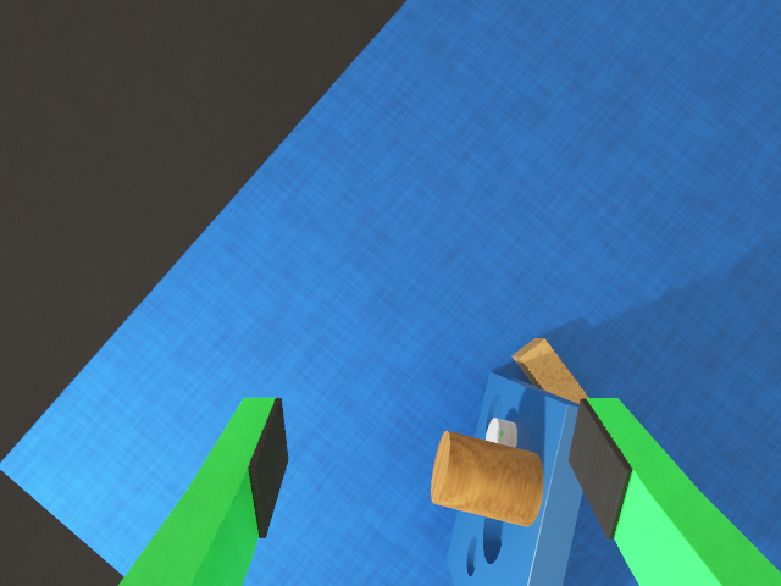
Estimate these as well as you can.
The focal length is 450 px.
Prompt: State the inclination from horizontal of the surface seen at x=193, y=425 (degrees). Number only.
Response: 0

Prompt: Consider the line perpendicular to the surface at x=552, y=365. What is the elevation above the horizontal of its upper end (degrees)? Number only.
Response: 90

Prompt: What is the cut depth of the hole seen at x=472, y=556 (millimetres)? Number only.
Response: 6

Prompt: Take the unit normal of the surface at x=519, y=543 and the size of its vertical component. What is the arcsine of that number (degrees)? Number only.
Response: 0

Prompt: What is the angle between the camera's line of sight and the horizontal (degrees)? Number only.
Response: 86

